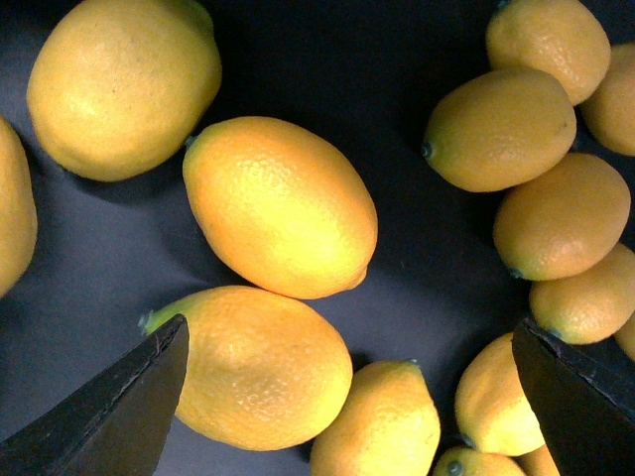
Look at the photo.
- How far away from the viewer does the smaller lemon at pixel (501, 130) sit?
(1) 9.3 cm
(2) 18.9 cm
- (2)
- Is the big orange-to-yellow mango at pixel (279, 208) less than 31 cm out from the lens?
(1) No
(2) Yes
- (2)
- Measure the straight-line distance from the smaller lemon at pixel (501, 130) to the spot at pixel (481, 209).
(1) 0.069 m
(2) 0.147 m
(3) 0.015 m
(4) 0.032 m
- (1)
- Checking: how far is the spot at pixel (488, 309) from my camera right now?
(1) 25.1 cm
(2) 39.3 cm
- (1)
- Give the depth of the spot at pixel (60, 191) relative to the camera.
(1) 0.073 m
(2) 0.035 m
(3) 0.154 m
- (3)
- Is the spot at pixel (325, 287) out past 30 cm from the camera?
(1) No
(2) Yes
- (1)
